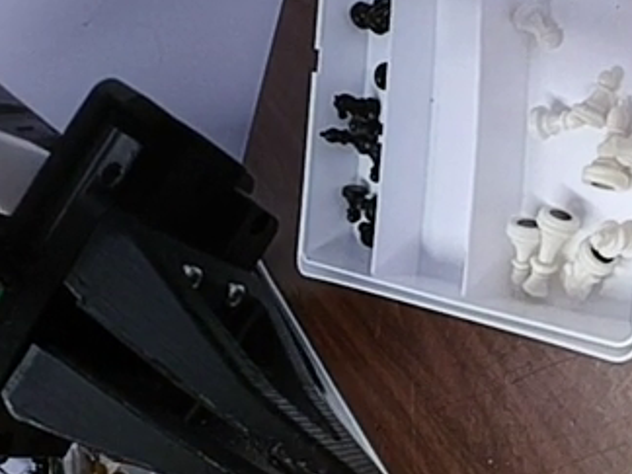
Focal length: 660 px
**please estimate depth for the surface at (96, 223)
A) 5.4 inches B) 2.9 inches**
A

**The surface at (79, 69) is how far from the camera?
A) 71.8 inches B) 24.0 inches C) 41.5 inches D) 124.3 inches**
B

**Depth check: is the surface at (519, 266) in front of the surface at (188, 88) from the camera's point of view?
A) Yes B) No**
A

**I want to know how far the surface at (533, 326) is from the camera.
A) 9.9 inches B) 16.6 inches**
A

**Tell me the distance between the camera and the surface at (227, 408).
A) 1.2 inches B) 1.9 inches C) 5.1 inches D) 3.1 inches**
C

